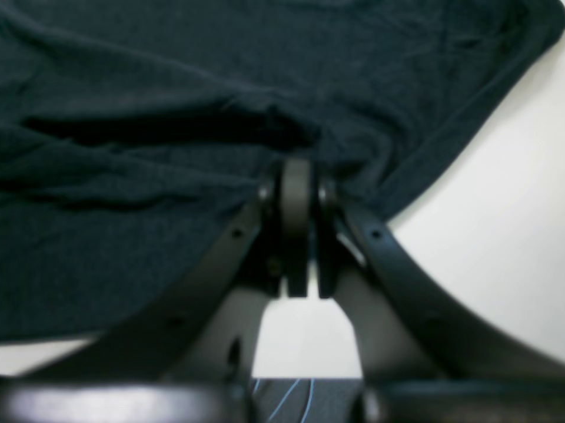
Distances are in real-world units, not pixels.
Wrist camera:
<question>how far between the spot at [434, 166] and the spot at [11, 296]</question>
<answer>approx. 22.8 centimeters</answer>
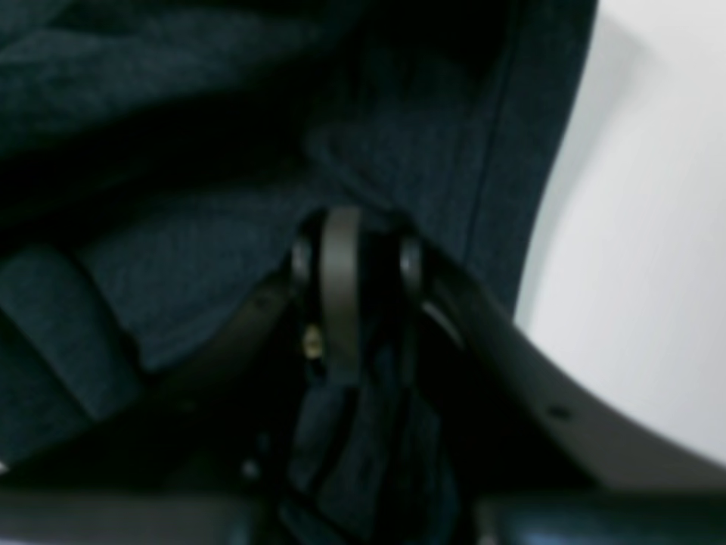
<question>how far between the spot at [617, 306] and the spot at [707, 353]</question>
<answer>approx. 2.9 centimeters</answer>
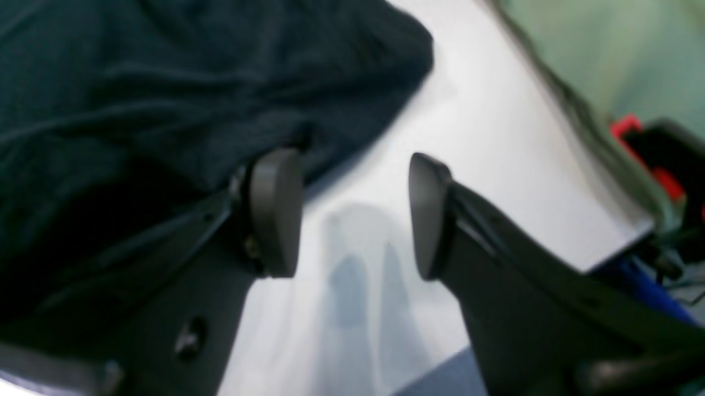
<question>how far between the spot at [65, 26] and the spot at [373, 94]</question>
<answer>approx. 15.6 centimeters</answer>
